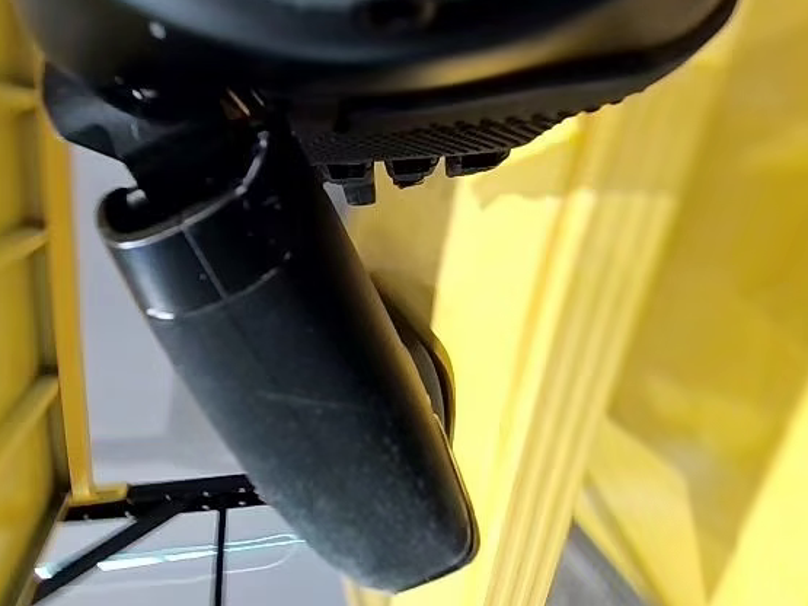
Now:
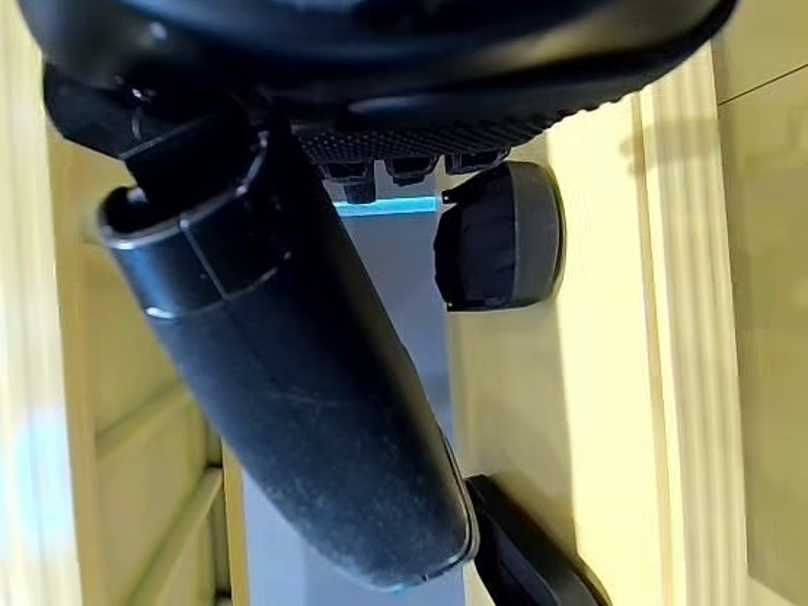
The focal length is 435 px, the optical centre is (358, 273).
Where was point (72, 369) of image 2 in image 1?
out of view
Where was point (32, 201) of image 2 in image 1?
out of view
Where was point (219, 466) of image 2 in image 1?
[45, 231]
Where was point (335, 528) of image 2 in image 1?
on the gripper
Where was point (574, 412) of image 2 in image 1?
hidden
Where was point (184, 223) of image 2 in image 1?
on the gripper
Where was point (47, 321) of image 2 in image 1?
out of view
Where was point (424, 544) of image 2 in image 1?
on the gripper
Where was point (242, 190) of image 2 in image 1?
on the gripper
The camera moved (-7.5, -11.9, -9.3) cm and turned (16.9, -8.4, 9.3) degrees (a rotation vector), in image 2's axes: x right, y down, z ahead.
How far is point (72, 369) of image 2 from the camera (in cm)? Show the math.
Same point in image 1: out of view, so can't triangulate
Estimated depth: about 25.0 cm
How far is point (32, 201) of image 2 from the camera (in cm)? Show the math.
Same point in image 1: out of view, so can't triangulate
Estimated depth: about 24.2 cm
